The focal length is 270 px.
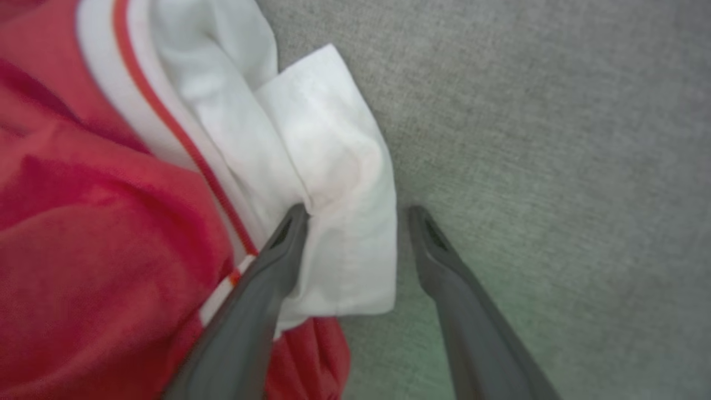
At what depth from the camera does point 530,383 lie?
5.2cm

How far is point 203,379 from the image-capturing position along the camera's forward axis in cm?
5.4

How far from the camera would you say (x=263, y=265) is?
79mm

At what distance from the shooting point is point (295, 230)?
9.1 cm

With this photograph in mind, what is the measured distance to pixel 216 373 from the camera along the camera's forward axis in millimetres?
56

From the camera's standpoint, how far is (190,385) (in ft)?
0.172

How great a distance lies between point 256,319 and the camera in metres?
0.068
